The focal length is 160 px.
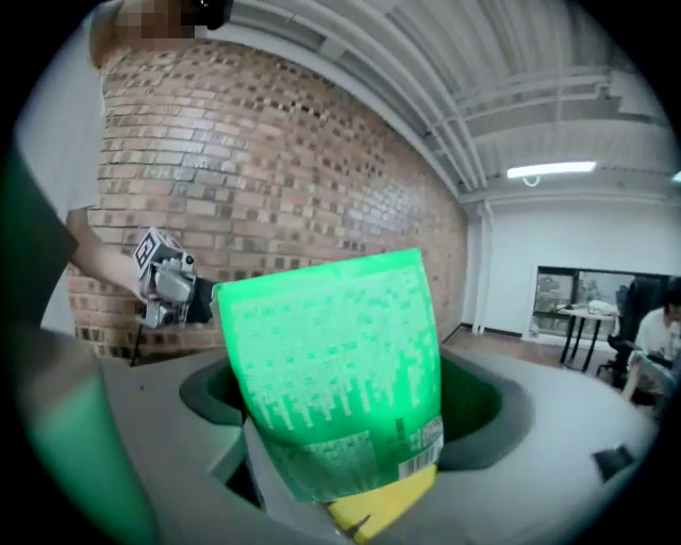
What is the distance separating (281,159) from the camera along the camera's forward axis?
615 millimetres

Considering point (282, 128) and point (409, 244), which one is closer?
point (282, 128)

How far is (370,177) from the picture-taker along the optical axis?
3.108ft

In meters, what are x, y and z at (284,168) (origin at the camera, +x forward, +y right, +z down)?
(0.629, -0.258, -0.457)

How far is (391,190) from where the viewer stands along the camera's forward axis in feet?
3.535

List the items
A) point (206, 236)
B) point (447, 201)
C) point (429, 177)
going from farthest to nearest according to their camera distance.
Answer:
point (447, 201)
point (429, 177)
point (206, 236)

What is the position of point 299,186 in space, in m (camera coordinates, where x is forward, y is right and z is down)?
(0.681, -0.197, -0.386)

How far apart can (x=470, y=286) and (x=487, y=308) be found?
1.695 ft

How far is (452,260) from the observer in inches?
79.81

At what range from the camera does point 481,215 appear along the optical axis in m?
2.176

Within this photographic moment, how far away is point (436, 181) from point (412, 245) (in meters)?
1.075

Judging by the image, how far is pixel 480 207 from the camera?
2104mm

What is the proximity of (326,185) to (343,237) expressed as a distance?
0.285 metres

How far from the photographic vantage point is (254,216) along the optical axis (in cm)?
57.9

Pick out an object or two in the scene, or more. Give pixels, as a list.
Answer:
- yellow box [388, 505]
- pack [334, 373]

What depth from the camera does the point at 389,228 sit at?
3.560 feet

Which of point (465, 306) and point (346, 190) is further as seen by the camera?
point (465, 306)

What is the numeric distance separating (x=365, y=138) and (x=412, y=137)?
30.79 inches
